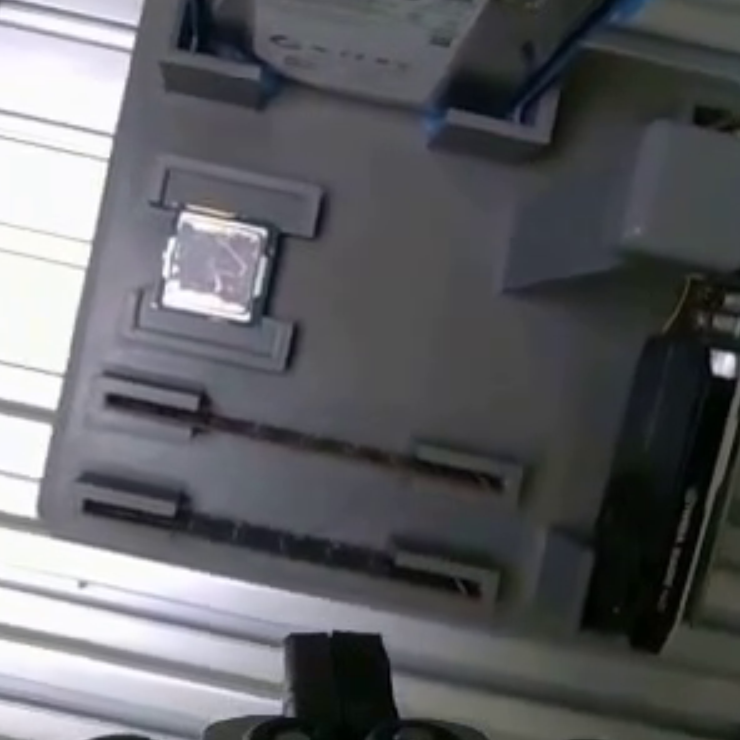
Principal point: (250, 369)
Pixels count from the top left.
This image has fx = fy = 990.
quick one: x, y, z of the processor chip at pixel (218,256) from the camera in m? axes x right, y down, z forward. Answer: (-0.011, -0.038, 0.335)
